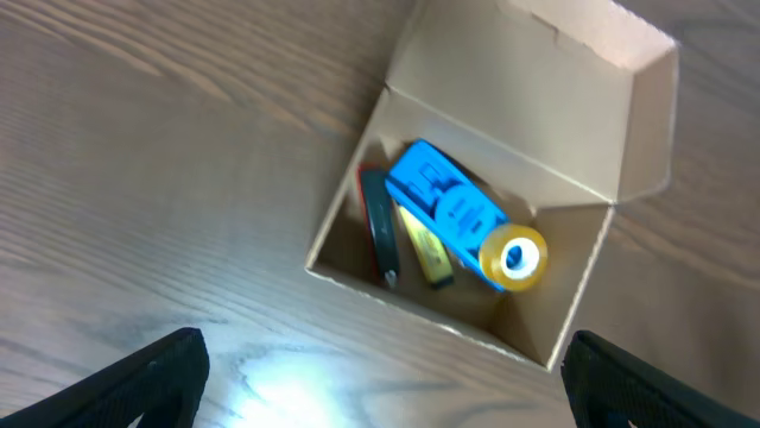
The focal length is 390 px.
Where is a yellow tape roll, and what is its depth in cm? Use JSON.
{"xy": [513, 256], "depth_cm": 31.7}
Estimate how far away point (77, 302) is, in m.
0.315
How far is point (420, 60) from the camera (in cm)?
26.8
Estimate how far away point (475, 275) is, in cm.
36.8
